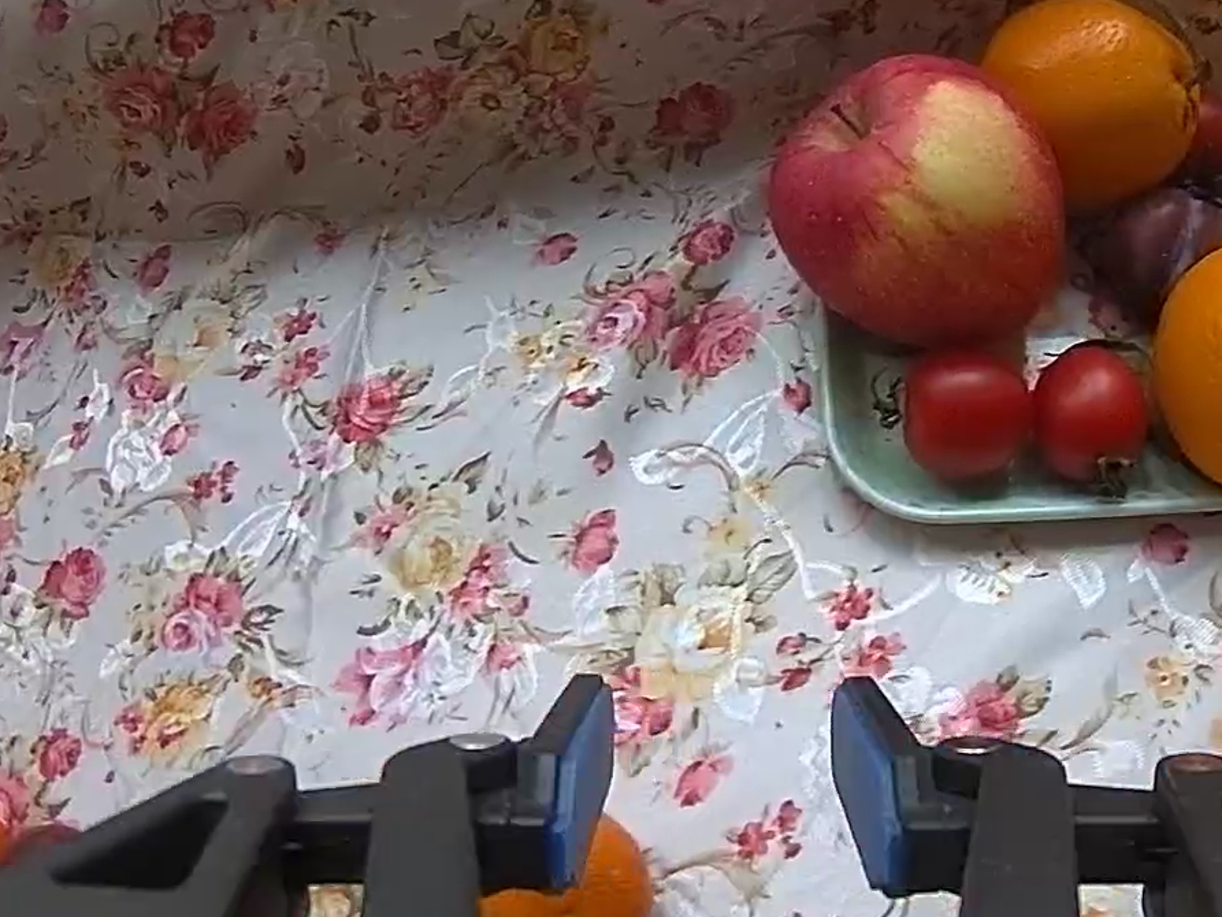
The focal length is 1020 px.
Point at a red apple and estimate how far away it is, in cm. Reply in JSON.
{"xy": [913, 196], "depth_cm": 22.2}
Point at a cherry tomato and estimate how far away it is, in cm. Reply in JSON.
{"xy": [966, 407], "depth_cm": 24.3}
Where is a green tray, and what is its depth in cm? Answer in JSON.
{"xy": [860, 370], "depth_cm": 27.2}
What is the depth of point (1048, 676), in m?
0.24
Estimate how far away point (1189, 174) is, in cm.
27.4
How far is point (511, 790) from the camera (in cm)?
9.5
